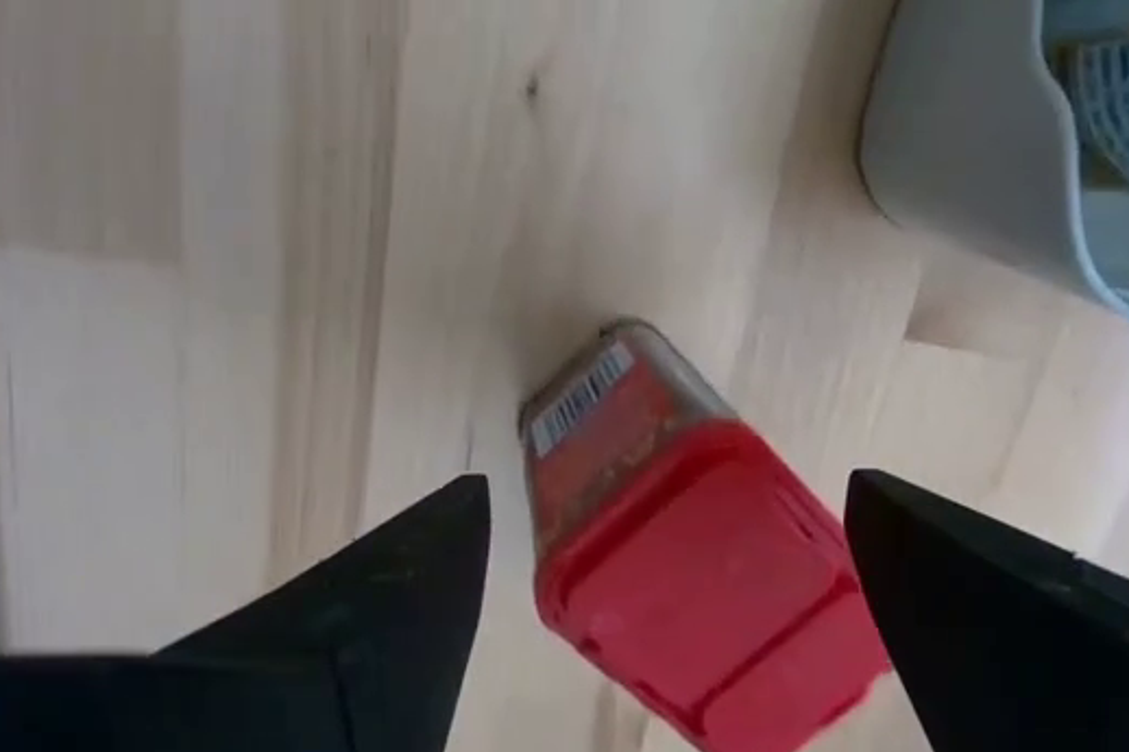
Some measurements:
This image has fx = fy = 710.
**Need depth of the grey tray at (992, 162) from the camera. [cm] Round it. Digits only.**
12

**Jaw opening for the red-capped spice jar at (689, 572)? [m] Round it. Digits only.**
0.05

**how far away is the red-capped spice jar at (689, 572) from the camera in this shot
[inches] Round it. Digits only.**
5

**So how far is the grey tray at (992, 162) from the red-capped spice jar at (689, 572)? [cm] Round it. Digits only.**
9

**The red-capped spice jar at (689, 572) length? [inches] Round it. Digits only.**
4

